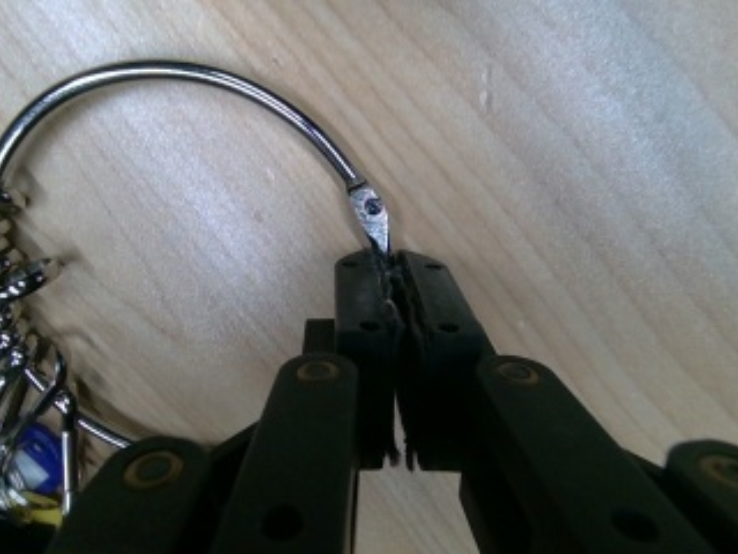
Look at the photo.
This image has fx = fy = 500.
Along the camera's viewing axis, point column 556, row 155 is 0.100 meters out.
Checking point column 340, row 328 against point column 506, row 139, the farther from the camera turns out to be point column 506, row 139.
The depth at point column 164, row 169 is 0.098 meters.
The direct distance between point column 556, row 155 and point column 42, row 26 works out to 0.101 meters.
